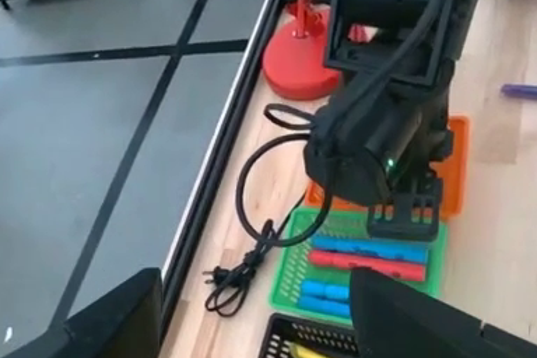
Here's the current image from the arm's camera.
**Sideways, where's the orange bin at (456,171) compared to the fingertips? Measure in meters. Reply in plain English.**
For the fingers to line up with the orange bin, the hand should shift 0.235 m right.

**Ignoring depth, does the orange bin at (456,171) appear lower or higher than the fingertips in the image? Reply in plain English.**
The orange bin at (456,171) is higher in the image.

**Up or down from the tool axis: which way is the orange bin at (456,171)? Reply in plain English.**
In the end effector's frame, the vertical direction toward the orange bin at (456,171) is down.

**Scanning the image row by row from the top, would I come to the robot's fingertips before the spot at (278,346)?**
Yes.

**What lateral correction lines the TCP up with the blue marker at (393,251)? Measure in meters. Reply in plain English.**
Lining my fingers up with the blue marker at (393,251) takes a sideways move of 0.170 m right.

